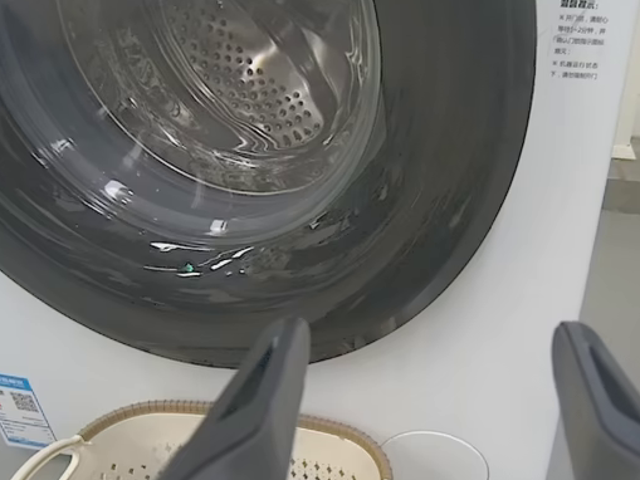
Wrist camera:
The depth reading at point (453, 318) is 463 mm.
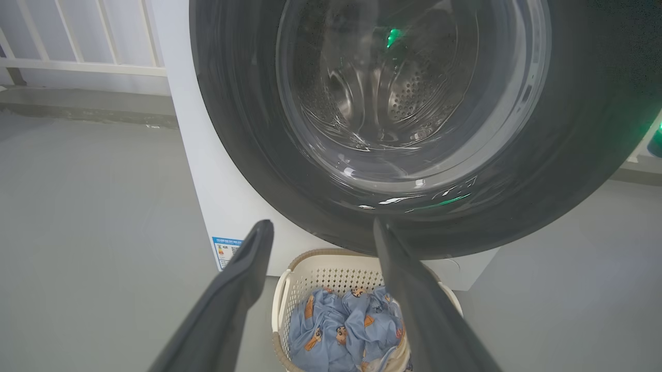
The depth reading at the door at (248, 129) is 346 mm.
